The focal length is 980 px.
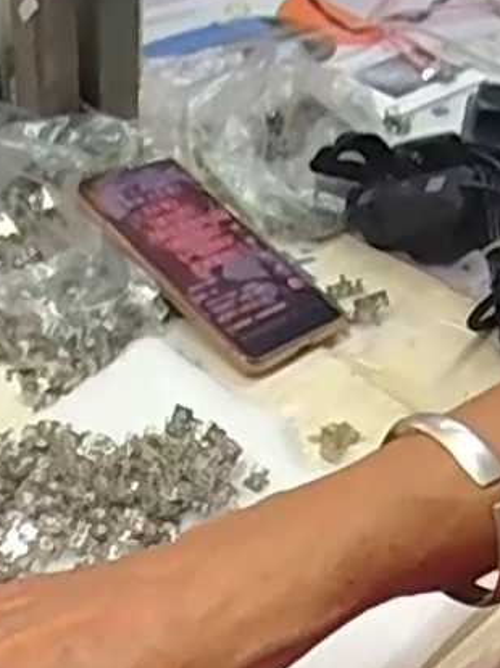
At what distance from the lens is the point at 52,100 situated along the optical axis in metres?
0.60

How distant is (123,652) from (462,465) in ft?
0.34

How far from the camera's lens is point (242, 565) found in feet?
0.80

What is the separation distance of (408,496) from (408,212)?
330 mm

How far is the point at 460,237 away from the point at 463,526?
1.075 feet

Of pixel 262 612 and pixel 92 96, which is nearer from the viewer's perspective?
pixel 262 612

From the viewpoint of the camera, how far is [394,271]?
580 millimetres

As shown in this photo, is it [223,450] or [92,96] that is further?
[92,96]

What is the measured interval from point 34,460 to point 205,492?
0.08 m

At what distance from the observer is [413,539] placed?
252 mm

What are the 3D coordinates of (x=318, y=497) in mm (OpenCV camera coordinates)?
(18, 44, 261)

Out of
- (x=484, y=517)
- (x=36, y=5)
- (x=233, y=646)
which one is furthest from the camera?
(x=36, y=5)

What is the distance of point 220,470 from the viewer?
42.5 cm

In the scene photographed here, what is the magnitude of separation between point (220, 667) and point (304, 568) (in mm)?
31

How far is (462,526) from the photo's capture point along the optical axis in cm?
25.8

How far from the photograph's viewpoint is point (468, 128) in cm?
66.6

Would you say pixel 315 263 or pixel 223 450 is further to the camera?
pixel 315 263

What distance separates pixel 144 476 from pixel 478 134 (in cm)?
36.8

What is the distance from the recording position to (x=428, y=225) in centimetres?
56.3

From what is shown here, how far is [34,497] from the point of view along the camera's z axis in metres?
0.41

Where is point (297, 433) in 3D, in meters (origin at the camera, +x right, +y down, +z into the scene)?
(0.023, 0.047, 0.466)

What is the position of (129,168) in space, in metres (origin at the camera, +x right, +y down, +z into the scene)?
(-0.072, -0.099, 0.591)

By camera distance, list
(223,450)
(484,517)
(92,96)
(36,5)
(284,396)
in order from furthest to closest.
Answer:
(92,96) > (36,5) > (284,396) > (223,450) > (484,517)
